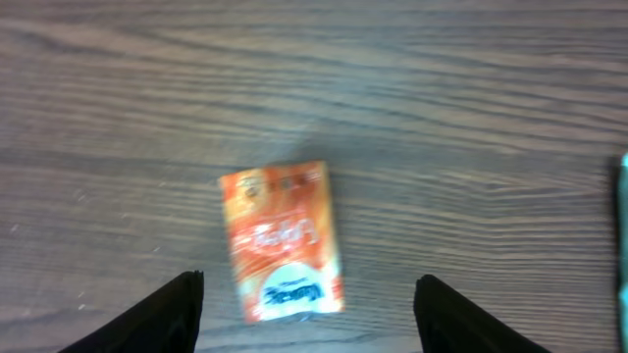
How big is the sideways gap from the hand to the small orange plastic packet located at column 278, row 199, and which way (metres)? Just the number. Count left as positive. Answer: 0.016
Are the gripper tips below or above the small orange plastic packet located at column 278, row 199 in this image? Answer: below
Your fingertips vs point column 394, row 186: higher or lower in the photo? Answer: lower
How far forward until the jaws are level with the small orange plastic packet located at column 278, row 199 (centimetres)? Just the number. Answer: 6.0
